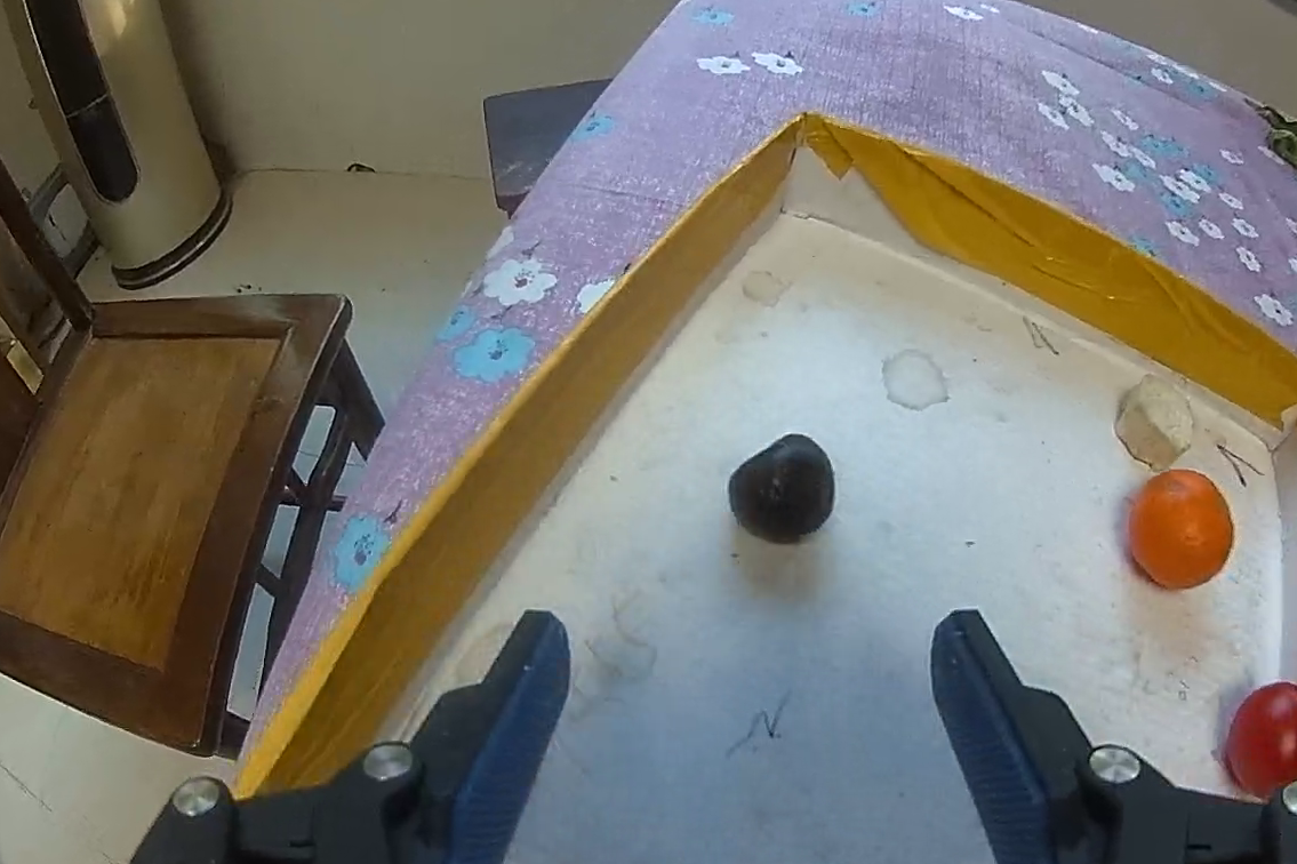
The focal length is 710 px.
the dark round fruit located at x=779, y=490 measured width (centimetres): 3
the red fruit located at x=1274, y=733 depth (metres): 0.13
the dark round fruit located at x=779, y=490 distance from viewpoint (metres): 0.17
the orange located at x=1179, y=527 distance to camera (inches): 7
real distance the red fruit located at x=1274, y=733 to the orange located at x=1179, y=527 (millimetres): 65
